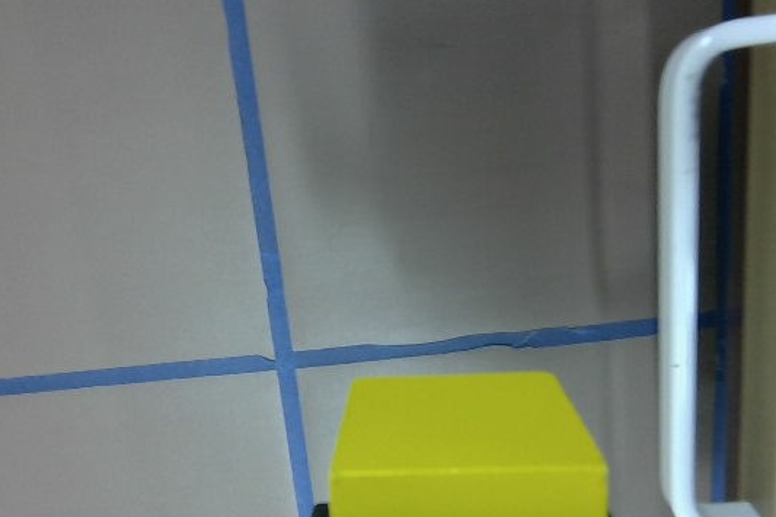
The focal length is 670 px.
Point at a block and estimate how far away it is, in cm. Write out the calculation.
Pixel: (470, 494)
Endpoints: (331, 508), (606, 508)
Apparent size = 606 - 331 = 275 px
True size ≈ 5.1 cm
Depth = focal length · true size / apparent size = 670 · 5.1 / 275 = 12.4 cm
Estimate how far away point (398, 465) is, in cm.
12.6
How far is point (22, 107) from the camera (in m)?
0.333
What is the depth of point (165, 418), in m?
0.378
